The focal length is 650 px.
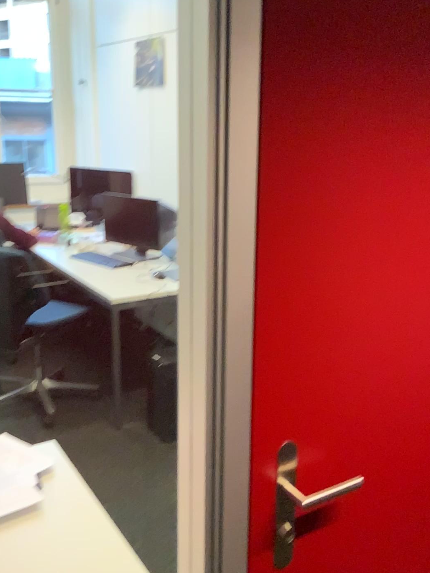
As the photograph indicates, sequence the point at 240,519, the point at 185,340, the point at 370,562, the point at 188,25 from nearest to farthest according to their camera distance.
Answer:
the point at 188,25 < the point at 185,340 < the point at 240,519 < the point at 370,562

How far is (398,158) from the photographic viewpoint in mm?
1054

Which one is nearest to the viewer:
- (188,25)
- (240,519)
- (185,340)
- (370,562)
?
(188,25)

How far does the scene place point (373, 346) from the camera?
1132 mm

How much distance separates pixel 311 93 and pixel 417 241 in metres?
0.35

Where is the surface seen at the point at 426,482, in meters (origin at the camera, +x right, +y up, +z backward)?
(0.42, -0.39, -1.32)

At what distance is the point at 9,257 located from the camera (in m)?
3.55

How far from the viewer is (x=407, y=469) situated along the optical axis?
4.18 ft

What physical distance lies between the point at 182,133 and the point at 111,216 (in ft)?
11.5

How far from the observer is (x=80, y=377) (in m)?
4.04

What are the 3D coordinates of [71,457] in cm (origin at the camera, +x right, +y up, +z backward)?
(-71, -84, -326)

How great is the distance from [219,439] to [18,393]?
3.18 metres

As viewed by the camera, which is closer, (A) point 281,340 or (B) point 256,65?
(B) point 256,65

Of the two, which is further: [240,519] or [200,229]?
[240,519]

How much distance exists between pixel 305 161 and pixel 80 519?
108cm

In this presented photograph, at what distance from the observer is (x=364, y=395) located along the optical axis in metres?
1.15

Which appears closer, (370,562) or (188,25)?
(188,25)

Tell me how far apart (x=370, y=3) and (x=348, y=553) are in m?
0.96

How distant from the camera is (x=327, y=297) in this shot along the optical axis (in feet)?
3.42

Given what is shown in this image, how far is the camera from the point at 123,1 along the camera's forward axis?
15.0ft

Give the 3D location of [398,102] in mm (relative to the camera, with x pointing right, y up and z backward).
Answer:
(292, 292, -1029)

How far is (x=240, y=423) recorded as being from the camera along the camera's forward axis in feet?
3.30

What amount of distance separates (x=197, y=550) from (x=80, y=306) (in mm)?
2660
